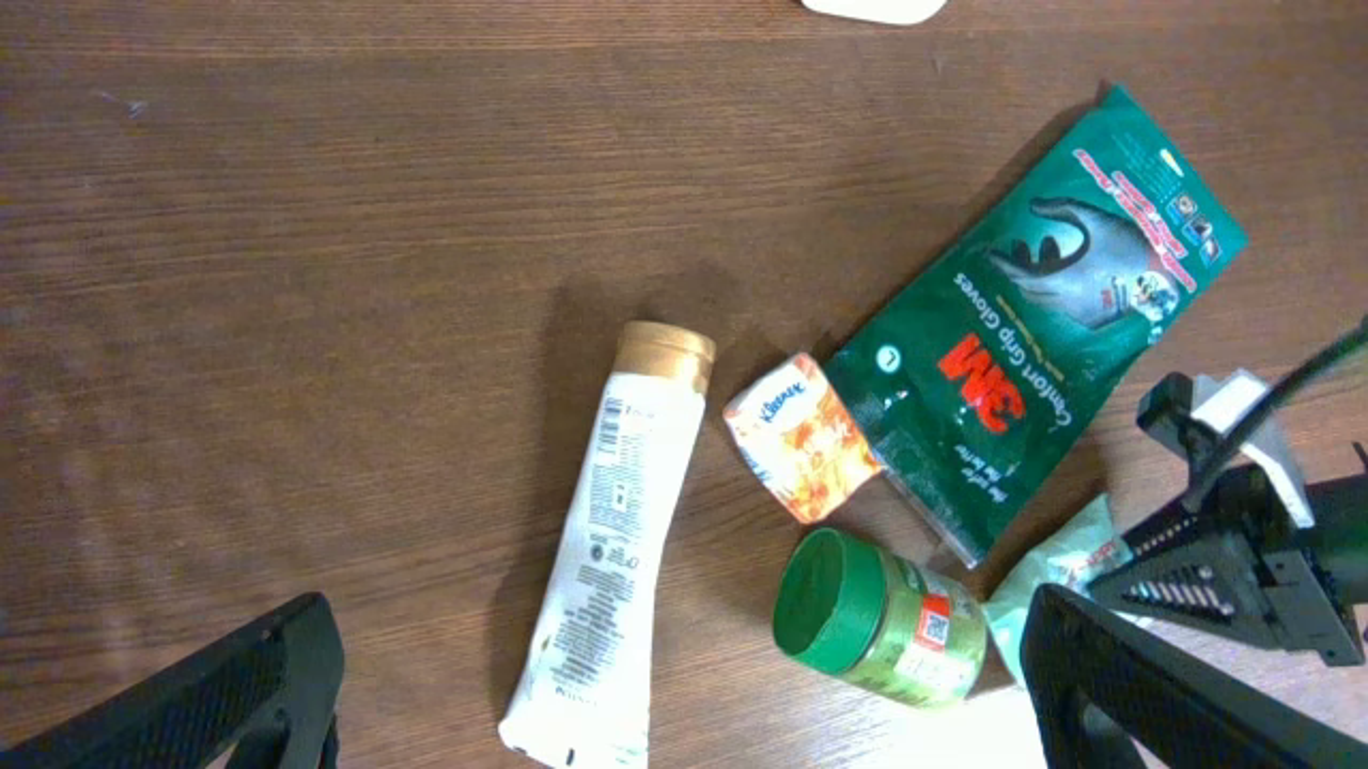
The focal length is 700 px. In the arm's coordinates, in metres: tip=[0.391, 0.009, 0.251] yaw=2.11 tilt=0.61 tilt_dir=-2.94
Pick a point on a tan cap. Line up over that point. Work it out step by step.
Tan cap: pixel (663, 351)
Going straight down, the gripper lands at: (565, 515)
Error right in the picture ≈ 0.041 m
Error up in the picture ≈ 0.076 m
Picture right, in the arm's axes = (cos(yaw), sin(yaw)) = (cos(2.11), sin(2.11)) = (-0.513, 0.858)
Picture up, in the arm's axes = (-sin(yaw), cos(yaw)) = (-0.858, -0.513)
Move = error right × picture right + error up × picture up = 0.041 × (-0.513, 0.858) + 0.076 × (-0.858, -0.513) = (-0.086, -0.004) m
Goal = tip + move = (0.391, 0.009) + (-0.086, -0.004) = (0.305, 0.005) m
Length of the move = √((-0.086)² + (-0.004)²) = 0.086 m
Lined up before moving (within 0.02 m)? 0.086 ≥ 0.02, so no
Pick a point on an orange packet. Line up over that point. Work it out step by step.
Orange packet: pixel (796, 430)
Going straight down, the gripper lands at: (565, 515)
Error right in the picture ≈ 0.114 m
Error up in the picture ≈ 0.042 m
Picture right, in the arm's axes = (cos(yaw), sin(yaw)) = (cos(2.11), sin(2.11)) = (-0.513, 0.858)
Picture up, in the arm's axes = (-sin(yaw), cos(yaw)) = (-0.858, -0.513)
Move = error right × picture right + error up × picture up = 0.114 × (-0.513, 0.858) + 0.042 × (-0.858, -0.513) = (-0.095, 0.076) m
Goal = tip + move = (0.391, 0.009) + (-0.095, 0.076) = (0.296, 0.085) m
Length of the move = √((-0.095)² + 0.076²) = 0.122 m
Lined up before moving (within 0.02 m)? 0.122 ≥ 0.02, so no
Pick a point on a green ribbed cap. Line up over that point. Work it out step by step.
Green ribbed cap: pixel (828, 609)
Going straight down, the gripper lands at: (565, 515)
Error right in the picture ≈ 0.117 m
Error up in the picture ≈ -0.041 m
Picture right, in the arm's axes = (cos(yaw), sin(yaw)) = (cos(2.11), sin(2.11)) = (-0.513, 0.858)
Picture up, in the arm's axes = (-sin(yaw), cos(yaw)) = (-0.858, -0.513)
Move = error right × picture right + error up × picture up = 0.117 × (-0.513, 0.858) + (-0.041) × (-0.858, -0.513) = (-0.025, 0.121) m
Goal = tip + move = (0.391, 0.009) + (-0.025, 0.121) = (0.366, 0.130) m
Length of the move = √((-0.025)² + 0.121²) = 0.124 m
Lined up before moving (within 0.02 m)? 0.124 ≥ 0.02, so no
